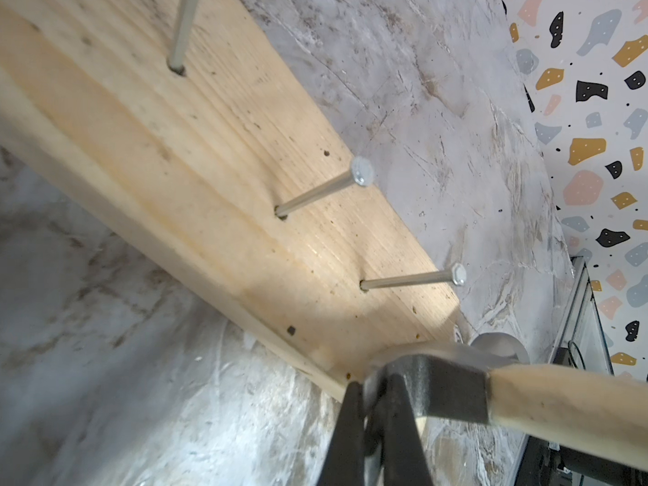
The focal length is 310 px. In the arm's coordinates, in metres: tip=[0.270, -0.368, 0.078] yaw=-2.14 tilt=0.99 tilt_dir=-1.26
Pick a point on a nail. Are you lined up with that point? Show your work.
Nail: pixel (359, 175)
Where the gripper would land, going straight down: (264, 367)
Error right in the image ≈ -0.024 m (as if seen from straight overhead; perspective puts the point's pixel right of the landing spot)
Error up in the image ≈ 0.054 m
Image right, in the arm's axes = (cos(yaw), sin(yaw)) = (cos(-2.14), sin(-2.14)) = (-0.539, -0.842)
Image up, in the arm's axes = (-sin(yaw), cos(yaw)) = (0.842, -0.539)
Move = error right * image right + error up * image up = -0.024 * (-0.539, -0.842) + 0.054 * (0.842, -0.539) = (0.058, -0.009) m
Goal = tip + move = (0.270, -0.368) + (0.058, -0.009) = (0.328, -0.377) m
Distance to move = sqrt(0.058^2 + (-0.009)^2) = 0.059 m
Lined up (within 0.02 m)? 0.059 >= 0.02, so no
